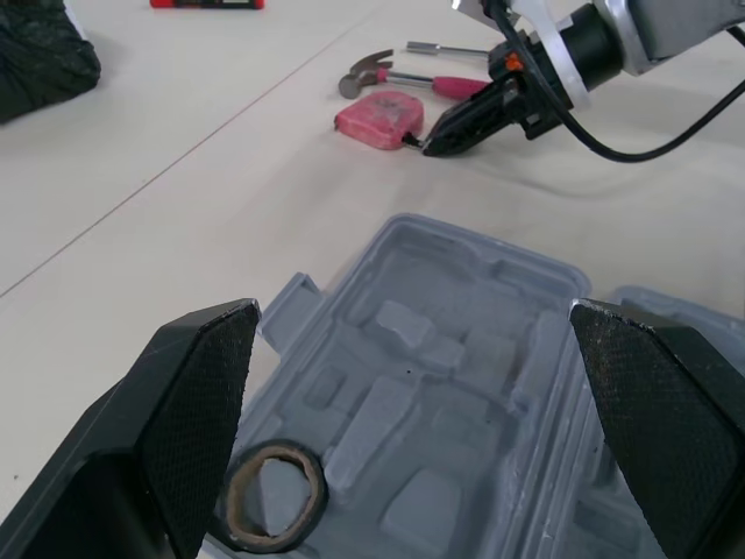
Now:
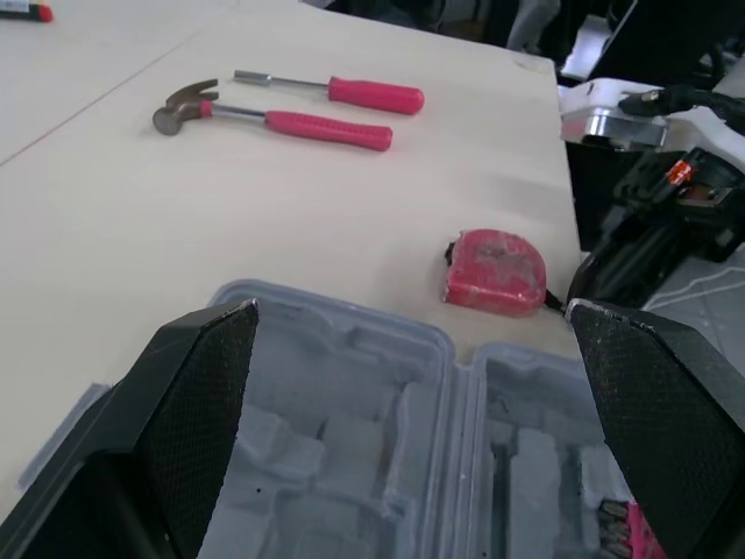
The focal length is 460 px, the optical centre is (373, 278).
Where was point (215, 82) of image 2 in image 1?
[391, 52]
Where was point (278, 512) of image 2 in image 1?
[423, 390]
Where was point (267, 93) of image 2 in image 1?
[435, 61]
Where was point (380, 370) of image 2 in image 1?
[518, 299]
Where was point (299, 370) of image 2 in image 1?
[448, 292]
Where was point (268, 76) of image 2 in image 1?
[437, 45]
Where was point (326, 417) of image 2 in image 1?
[468, 329]
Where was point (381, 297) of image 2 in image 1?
[526, 242]
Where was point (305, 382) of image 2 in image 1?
[452, 301]
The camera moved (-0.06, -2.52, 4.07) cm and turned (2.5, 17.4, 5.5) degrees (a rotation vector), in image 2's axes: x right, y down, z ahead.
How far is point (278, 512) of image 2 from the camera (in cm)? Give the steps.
In image 1: (423, 390)
Lens distortion: small
Corrected for the turn = (423, 390) rotated by (-2.5, -17.4, -5.5) degrees = (294, 414)
Shift in y = 414 - 512 = -98 px
Pixels from centre = 414 - 278 = 136 px
Depth = (focal length * move down - pixels from centre * move ahead) / shift = (460 * (-2.52) - 136 * 4.07) / (-98) = (-1159.2 - 553.52) / (-98) = -1712.72 / (-98) = 17.5 cm
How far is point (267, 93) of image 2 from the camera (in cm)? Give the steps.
In image 1: (435, 61)
Lens distortion: small
Corrected for the turn = (435, 61) rotated by (-2.5, -17.4, -5.5) degrees = (274, 85)
Shift in y = 85 - 93 = -8 px, too small to triangulate
Estimated depth ~ 40.8 cm
